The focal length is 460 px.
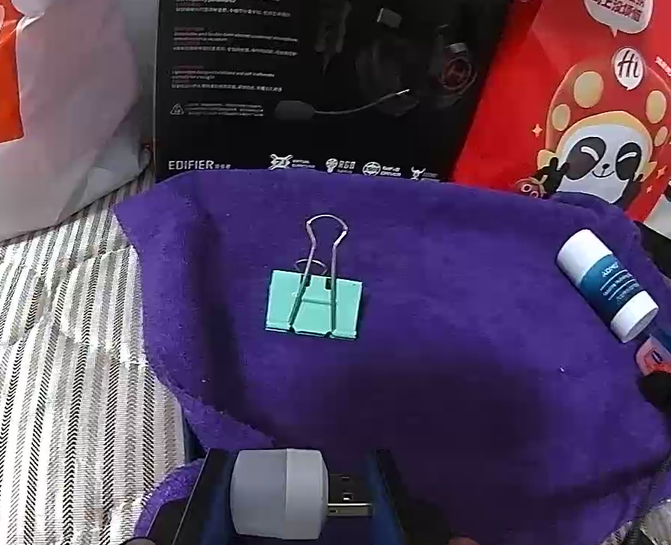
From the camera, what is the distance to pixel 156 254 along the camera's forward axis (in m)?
0.190

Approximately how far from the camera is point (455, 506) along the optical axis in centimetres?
15.9

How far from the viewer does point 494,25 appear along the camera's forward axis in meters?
0.252

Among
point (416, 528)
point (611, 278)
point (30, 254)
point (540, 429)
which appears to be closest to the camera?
point (416, 528)

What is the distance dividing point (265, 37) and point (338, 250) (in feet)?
0.426

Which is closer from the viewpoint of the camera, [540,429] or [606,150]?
[540,429]

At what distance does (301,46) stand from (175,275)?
155mm

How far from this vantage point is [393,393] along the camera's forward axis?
7.62 inches

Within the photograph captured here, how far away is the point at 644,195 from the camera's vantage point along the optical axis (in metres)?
0.361

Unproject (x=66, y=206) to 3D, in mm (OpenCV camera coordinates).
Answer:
(-154, -44, 232)

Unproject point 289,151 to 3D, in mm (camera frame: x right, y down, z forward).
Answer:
(-28, -79, 289)

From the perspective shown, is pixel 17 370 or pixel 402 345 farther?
pixel 402 345

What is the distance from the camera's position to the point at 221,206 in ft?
0.761

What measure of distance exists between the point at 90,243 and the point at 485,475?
0.235 m

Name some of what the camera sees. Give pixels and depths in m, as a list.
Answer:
- small grey USB lamp (280, 492): 0.096 m
- purple towel (456, 388): 0.204 m
- white-and-blue balm tube (606, 284): 0.262 m
- mint binder clip (314, 302): 0.205 m
- black headset box (329, 13): 0.232 m

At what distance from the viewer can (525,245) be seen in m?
0.303

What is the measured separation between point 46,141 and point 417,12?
21.5cm

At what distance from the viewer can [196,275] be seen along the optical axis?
0.612 ft
